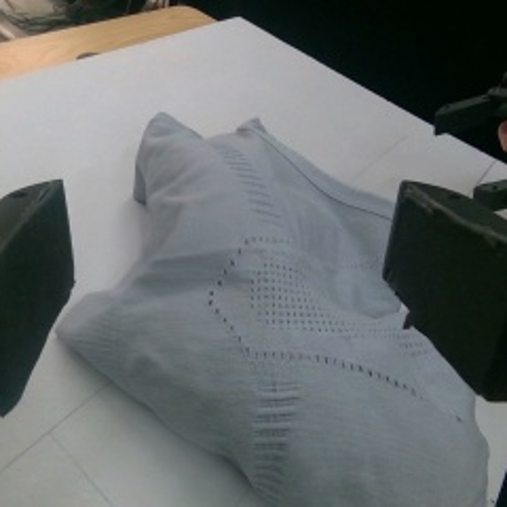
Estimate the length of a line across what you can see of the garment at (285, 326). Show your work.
Physical span ≈ 19.5 cm
Edges: (145, 241), (486, 450)
Span in the image = √((486 - 145)² + (450 - 241)²) = 400 px
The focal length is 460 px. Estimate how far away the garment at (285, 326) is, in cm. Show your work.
Depth = focal length · physical span / span in the image = 460 · 19.5 / 400 = 22.4 cm
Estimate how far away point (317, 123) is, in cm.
50.7
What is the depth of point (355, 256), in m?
0.290
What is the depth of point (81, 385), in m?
0.254
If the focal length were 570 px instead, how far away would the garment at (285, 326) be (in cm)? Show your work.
Depth = focal length · physical span / span in the image = 570 · 19.5 / 400 = 27.8 cm
